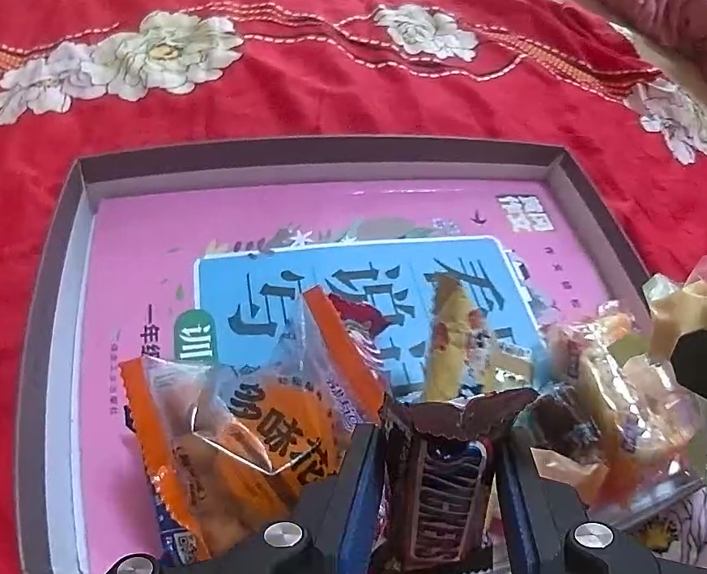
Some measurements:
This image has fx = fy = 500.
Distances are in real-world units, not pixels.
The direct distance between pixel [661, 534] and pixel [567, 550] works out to 17.3cm.
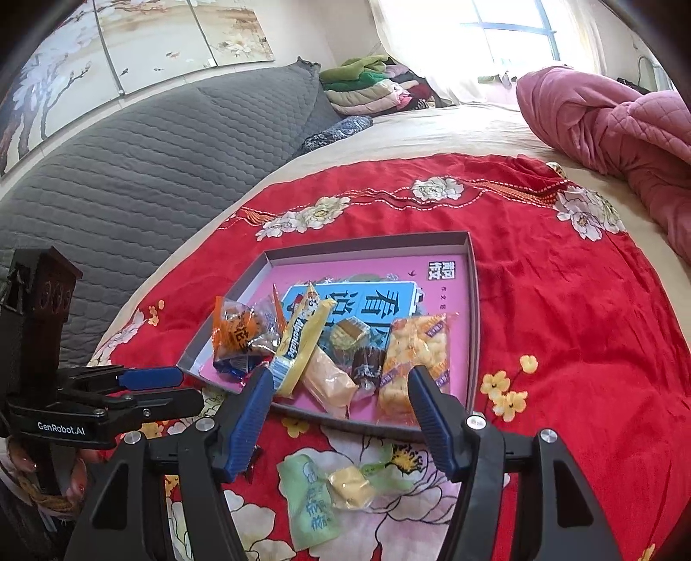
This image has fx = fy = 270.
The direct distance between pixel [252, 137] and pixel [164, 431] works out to 114.5cm.
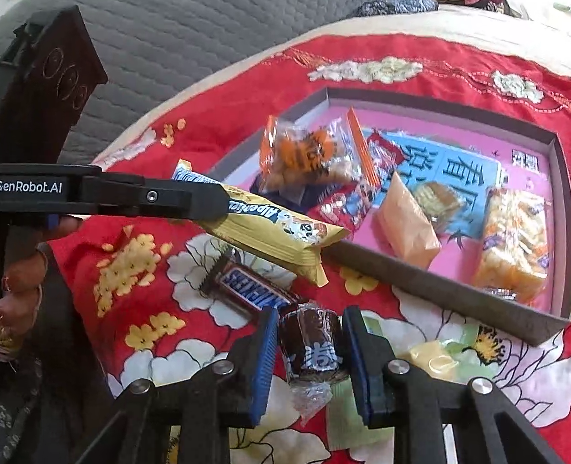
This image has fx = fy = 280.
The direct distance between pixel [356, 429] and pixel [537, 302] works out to 12.4cm.
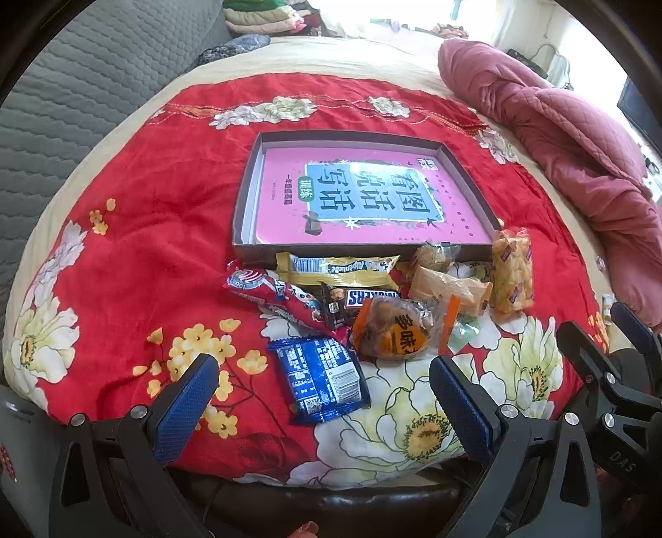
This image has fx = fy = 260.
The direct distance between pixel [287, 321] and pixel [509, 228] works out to 35.3cm.
